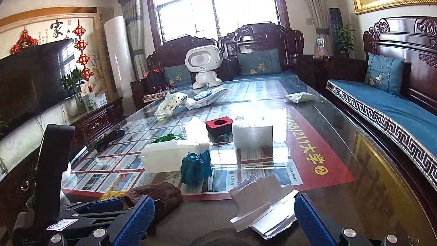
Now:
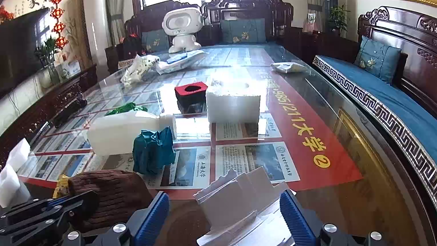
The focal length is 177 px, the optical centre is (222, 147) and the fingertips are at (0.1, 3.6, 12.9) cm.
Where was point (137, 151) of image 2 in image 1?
[184, 167]
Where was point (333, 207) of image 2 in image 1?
[327, 200]
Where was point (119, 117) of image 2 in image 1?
[164, 144]
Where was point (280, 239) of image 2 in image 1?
[285, 216]
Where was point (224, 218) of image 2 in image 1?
[248, 205]
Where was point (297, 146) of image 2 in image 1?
[302, 161]
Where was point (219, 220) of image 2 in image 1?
[245, 207]
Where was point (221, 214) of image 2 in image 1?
[246, 202]
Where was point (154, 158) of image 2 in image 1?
[198, 172]
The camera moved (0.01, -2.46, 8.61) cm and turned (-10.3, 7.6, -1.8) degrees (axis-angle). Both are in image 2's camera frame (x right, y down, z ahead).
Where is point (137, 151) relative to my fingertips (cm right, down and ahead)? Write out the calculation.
Same point in image 1: (184, 167)
Lens distortion: too large to triangulate
Depth ≈ 18.8 cm
Right of the camera ≈ -10.0 cm
Down from the camera ≈ 0.6 cm
Offset = (right, down, depth) - fingertips = (-10.0, 0.6, 18.8) - (0.1, 3.6, 12.9) = (-10.1, -3.0, 5.9) cm
Would the fingertips close on that exact spot? no
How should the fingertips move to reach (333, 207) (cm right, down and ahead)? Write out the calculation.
Same point in image 1: (327, 200)
Lens distortion: large, but it mostly cancels out here
Without the rotation = (327, 200) rotated by (10.3, -7.6, 1.8) degrees = (293, 167)
Shift in x = 293 - 333 = -40 px
Pixels from centre = 293 - 222 = 71 px
Depth = (focal length * move right - pixels from centre * move ahead) / shift = (177 * 0.01 - 71 * 8.61) / (-40) = (1.77 - 611.31) / (-40) = -609.54 / (-40) = 15.2 cm
Right of the camera ≈ 11.7 cm
Down from the camera ≈ 6.3 cm
Offset = (right, down, depth) - fingertips = (11.7, 6.3, 15.2) - (0.1, 3.6, 12.9) = (11.6, 2.7, 2.3) cm
Would the fingertips close on that exact spot? no
